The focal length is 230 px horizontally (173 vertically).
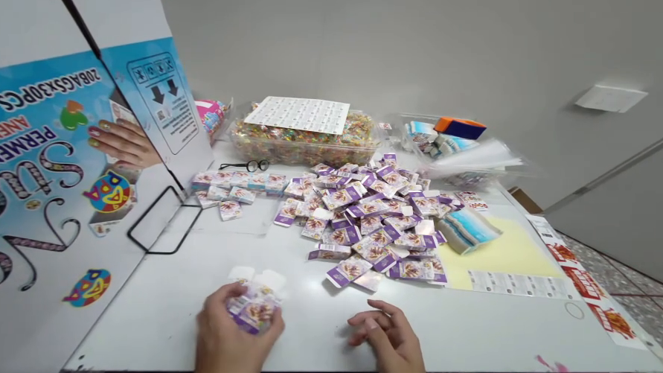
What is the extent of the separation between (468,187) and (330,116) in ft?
1.65

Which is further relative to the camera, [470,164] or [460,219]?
[470,164]

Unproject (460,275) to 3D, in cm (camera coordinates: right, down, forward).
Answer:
(25.4, 23.4, 46.7)

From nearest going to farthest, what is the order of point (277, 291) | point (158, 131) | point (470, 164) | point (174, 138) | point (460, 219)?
point (277, 291) < point (158, 131) < point (174, 138) < point (460, 219) < point (470, 164)

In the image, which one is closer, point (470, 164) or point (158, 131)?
point (158, 131)

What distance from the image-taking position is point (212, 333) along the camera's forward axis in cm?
25.7

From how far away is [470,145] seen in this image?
749mm

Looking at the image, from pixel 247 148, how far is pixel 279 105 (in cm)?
21.2

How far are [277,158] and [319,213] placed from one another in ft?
0.99

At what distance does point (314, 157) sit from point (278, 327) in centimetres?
52.5

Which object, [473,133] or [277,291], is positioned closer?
[277,291]

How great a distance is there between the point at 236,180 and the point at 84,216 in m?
0.28

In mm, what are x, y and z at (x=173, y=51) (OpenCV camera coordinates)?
(-293, -331, 427)

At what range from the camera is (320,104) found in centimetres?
72.1

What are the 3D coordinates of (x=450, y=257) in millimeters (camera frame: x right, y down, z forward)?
(253, 200, 503)

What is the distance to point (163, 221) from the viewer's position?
1.531ft

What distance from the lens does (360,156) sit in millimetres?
677

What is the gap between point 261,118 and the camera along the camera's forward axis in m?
0.64

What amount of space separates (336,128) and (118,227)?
53.0 centimetres

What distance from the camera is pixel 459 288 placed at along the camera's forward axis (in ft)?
1.48

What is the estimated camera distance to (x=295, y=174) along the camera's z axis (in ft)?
2.17

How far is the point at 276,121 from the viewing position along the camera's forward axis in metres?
0.64

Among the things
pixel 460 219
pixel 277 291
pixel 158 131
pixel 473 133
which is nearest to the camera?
pixel 277 291
